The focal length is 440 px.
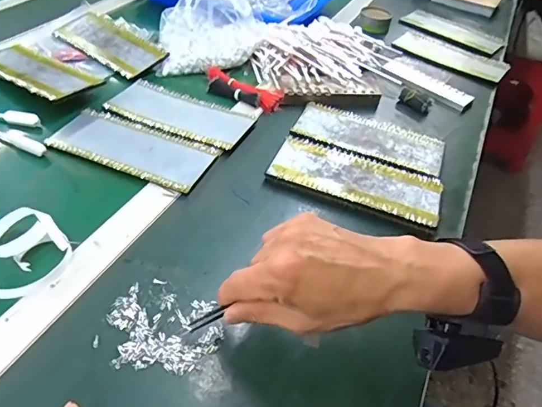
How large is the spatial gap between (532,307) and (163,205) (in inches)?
13.94

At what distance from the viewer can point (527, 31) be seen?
148.5 cm

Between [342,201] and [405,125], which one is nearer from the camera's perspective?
[342,201]

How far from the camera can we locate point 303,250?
1.004 feet

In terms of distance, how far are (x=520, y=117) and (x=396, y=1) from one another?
1122 millimetres

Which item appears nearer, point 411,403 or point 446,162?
point 411,403

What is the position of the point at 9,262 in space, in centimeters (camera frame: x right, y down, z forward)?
(-24.1, 5.4, 39.9)

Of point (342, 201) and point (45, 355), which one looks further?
point (342, 201)

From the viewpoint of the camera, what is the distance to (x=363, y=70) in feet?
2.317

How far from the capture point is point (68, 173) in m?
0.498

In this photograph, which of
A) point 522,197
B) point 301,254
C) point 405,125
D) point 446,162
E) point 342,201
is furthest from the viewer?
point 522,197

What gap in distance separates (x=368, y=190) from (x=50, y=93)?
1.357 feet

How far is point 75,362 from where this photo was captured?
348 millimetres

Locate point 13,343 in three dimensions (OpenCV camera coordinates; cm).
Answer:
(-21.1, 11.4, 35.5)

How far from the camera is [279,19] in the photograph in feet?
2.442

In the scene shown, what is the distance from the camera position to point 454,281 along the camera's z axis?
0.318 m

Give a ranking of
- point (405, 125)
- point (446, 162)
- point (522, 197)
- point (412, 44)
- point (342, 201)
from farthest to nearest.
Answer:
point (522, 197) → point (412, 44) → point (405, 125) → point (446, 162) → point (342, 201)

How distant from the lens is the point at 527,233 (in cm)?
164.2

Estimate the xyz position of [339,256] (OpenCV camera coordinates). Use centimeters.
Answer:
(4.8, 3.8, 31.2)

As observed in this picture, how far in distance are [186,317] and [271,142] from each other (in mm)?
270

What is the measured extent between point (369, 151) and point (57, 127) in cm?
42.7

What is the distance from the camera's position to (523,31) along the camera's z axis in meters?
1.488

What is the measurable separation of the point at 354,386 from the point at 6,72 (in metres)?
0.589
